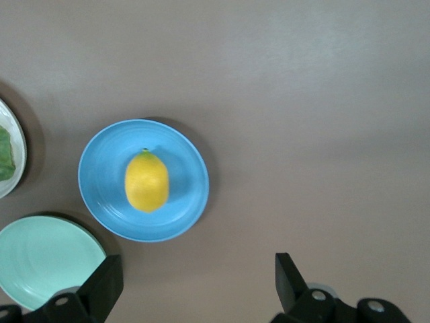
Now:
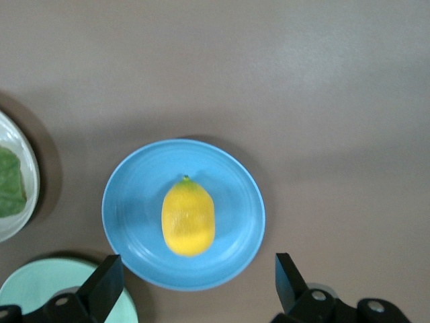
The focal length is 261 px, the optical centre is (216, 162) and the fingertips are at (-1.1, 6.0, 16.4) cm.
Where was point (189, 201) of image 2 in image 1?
[146, 167]
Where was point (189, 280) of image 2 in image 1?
[148, 233]
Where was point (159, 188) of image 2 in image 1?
[126, 159]
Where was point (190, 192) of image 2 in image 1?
[147, 160]
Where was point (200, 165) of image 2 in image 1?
[158, 141]
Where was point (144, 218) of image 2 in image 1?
[114, 184]
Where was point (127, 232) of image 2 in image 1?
[100, 195]
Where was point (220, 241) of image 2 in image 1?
[174, 203]
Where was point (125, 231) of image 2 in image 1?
[98, 194]
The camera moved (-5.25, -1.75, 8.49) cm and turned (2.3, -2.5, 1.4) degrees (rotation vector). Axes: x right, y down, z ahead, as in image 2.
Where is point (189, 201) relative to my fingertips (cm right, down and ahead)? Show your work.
Match in image 1: (146, 167)
Lens distortion: small
Corrected for the turn = (146, 167) rotated by (-2.3, 2.5, -1.4) degrees = (158, 179)
Shift in x = 158 − 189 = -31 px
Pixels from centre = 158 − 216 = -58 px
Depth = (focal length × move right − pixels from centre × move ahead) ÷ shift = (261 × (-5.25) − (-58) × 8.49) ÷ (-31) = (-1370.25 − (-492.42)) ÷ (-31) = -877.83 ÷ (-31) = 28.3 cm
Right of the camera = (x − centre x) × depth ÷ focal length = (189 − 216) × 28.3 ÷ 261 = -2.9 cm
Down from the camera = (y − centre y) × depth ÷ focal length = (201 − 162) × 28.3 ÷ 261 = 4.2 cm
Offset = (right, down, depth) − fingertips = (-2.9, 4.2, 28.3) − (-1.1, 6.0, 16.4) = (-1.8, -1.8, 11.9) cm
If I closed now, would that point be between the fingertips? no
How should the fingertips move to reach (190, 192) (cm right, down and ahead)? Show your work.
Match in image 1: (147, 160)
Lens distortion: small
Corrected for the turn = (147, 160) rotated by (-2.3, 2.5, -1.4) degrees = (159, 172)
Shift in x = 159 − 190 = -31 px
Pixels from centre = 159 − 216 = -57 px
Depth = (focal length × move right − pixels from centre × move ahead) ÷ shift = (261 × (-5.25) − (-57) × 8.49) ÷ (-31) = (-1370.25 − (-483.93)) ÷ (-31) = -886.32 ÷ (-31) = 28.6 cm
Right of the camera = (x − centre x) × depth ÷ focal length = (190 − 216) × 28.6 ÷ 261 = -2.8 cm
Down from the camera = (y − centre y) × depth ÷ focal length = (192 − 162) × 28.6 ÷ 261 = 3.3 cm
Offset = (right, down, depth) − fingertips = (-2.8, 3.3, 28.6) − (-1.1, 6.0, 16.4) = (-1.7, -2.7, 12.2) cm
If I closed now, would that point be between the fingertips? no
